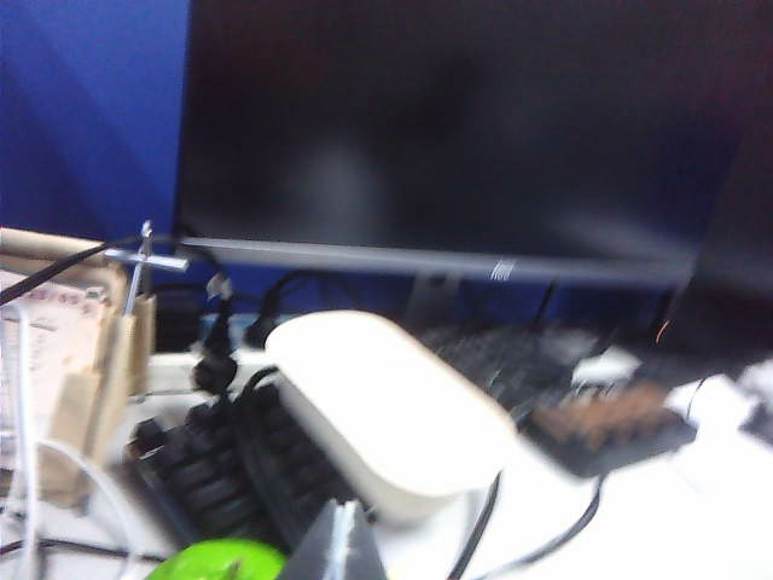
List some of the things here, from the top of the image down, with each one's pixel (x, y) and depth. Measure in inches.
1. black computer monitor: [550, 139]; 20.7 in
2. black cable: [205, 254]; 15.5 in
3. silver metal cross: [144, 257]; 13.6 in
4. black cable: [27, 284]; 12.2 in
5. black cable: [179, 286]; 19.2 in
6. black cable: [256, 334]; 20.1 in
7. white plastic container: [410, 434]; 15.2 in
8. white cable: [27, 459]; 12.5 in
9. black keyboard: [196, 475]; 13.2 in
10. white cable: [97, 476]; 13.0 in
11. black cable: [558, 541]; 15.3 in
12. black cable: [472, 543]; 14.7 in
13. black cable: [44, 543]; 12.0 in

